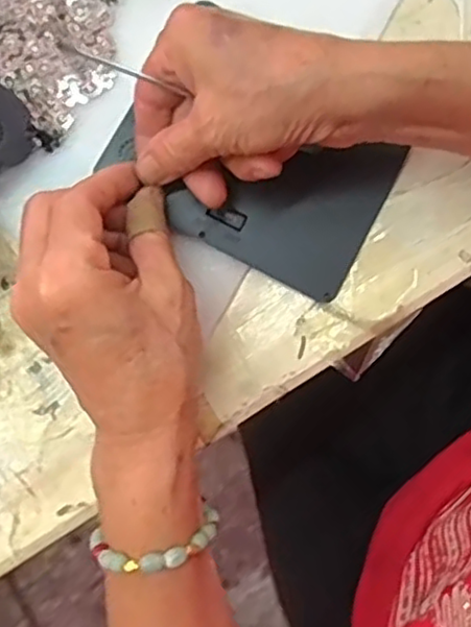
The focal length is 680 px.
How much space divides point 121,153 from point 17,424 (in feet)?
0.463

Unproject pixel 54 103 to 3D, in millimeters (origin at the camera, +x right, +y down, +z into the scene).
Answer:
(-93, -111, 362)

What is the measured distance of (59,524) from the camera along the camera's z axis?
0.353 metres

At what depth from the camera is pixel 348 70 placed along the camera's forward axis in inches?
10.01

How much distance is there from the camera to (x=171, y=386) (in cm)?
29.3

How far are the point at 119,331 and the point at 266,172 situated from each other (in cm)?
9.2

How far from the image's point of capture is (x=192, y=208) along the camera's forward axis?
338 mm

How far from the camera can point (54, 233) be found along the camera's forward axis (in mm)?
296

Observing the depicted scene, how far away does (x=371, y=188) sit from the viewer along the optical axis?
1.126 ft

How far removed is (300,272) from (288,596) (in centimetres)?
31.2

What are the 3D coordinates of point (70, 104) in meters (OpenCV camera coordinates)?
(-0.085, -0.111, 0.362)

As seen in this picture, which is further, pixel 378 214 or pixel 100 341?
pixel 378 214

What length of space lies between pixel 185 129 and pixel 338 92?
0.236 ft

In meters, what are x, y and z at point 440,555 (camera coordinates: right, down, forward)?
(0.117, 0.135, 0.388)

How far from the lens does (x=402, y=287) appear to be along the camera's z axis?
33.7cm

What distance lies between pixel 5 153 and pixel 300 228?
0.491ft

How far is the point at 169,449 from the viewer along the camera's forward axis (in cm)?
29.8

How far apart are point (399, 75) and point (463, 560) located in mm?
266

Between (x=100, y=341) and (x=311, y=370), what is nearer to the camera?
(x=100, y=341)

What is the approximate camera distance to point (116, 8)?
0.362 meters
